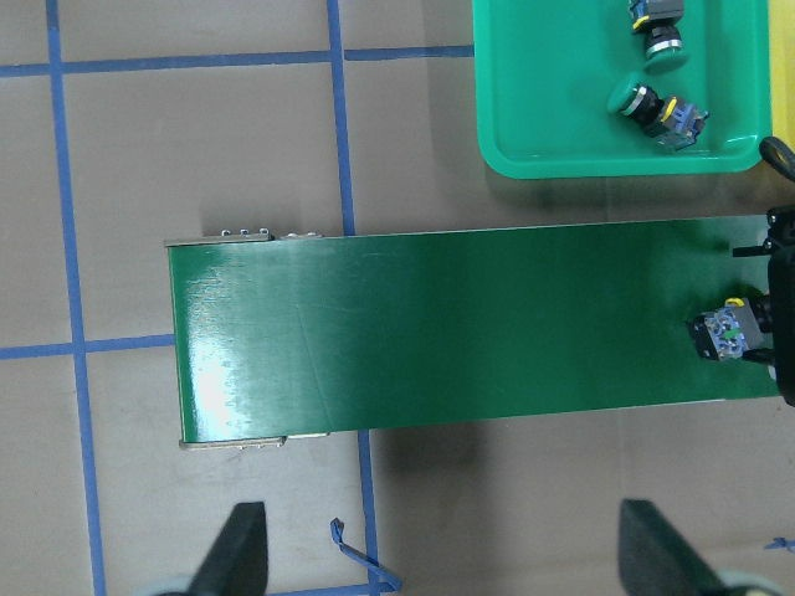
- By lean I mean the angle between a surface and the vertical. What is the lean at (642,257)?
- 89 deg
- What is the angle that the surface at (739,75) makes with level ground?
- 69 deg
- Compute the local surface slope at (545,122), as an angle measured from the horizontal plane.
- 1 deg
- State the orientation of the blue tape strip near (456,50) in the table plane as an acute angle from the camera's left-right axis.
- 4 deg
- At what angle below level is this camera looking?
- 86 deg
